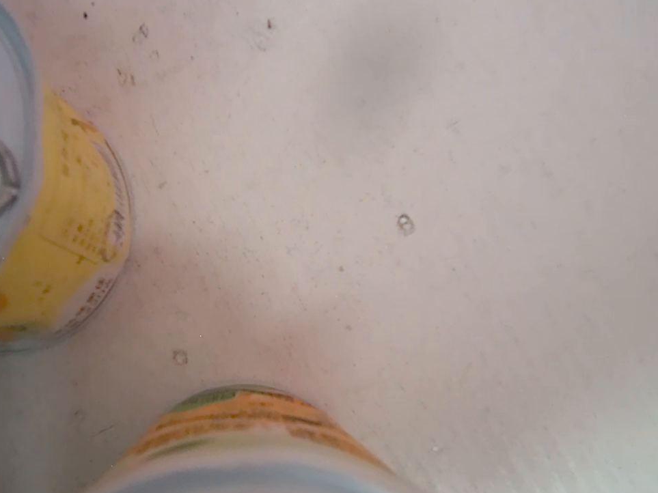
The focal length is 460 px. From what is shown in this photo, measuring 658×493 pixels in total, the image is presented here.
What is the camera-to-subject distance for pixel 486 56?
0.161 metres

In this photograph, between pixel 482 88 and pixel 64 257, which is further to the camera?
pixel 482 88

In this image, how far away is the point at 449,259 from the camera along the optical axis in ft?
0.485

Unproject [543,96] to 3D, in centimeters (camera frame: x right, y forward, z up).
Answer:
(6.2, 16.2, 4.2)

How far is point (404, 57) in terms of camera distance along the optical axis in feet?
0.516

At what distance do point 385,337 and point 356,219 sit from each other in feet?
0.113

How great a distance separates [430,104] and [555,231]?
5.2 cm

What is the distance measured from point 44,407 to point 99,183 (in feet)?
0.224

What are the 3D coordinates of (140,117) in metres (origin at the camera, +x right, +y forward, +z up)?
(-0.060, 0.140, 0.038)

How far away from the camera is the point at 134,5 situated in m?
0.146

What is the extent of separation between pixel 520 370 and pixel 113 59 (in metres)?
0.153

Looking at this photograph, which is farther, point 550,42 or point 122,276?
point 550,42

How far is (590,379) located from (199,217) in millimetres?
123

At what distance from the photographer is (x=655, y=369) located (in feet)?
0.498

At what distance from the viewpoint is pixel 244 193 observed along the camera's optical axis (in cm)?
14.1

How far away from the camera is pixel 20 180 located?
0.246 ft

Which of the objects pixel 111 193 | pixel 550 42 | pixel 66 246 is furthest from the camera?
pixel 550 42

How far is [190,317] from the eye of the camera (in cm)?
13.2

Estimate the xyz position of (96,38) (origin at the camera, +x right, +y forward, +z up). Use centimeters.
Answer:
(-7.6, 14.3, 6.3)

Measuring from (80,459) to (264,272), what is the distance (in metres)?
0.075

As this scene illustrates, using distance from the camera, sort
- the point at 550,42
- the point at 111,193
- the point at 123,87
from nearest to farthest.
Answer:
1. the point at 111,193
2. the point at 123,87
3. the point at 550,42

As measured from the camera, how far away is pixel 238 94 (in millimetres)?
147
